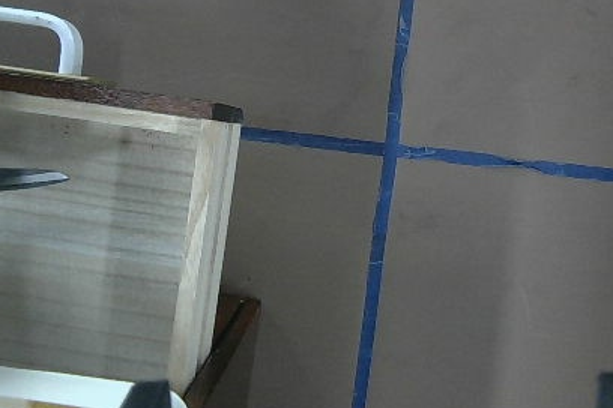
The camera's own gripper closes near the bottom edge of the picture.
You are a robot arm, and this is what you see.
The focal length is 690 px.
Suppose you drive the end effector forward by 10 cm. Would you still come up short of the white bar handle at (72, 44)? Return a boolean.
True
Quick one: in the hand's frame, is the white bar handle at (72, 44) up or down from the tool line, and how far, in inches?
3.5 in up
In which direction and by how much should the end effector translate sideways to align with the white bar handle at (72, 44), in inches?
5.7 in to the left
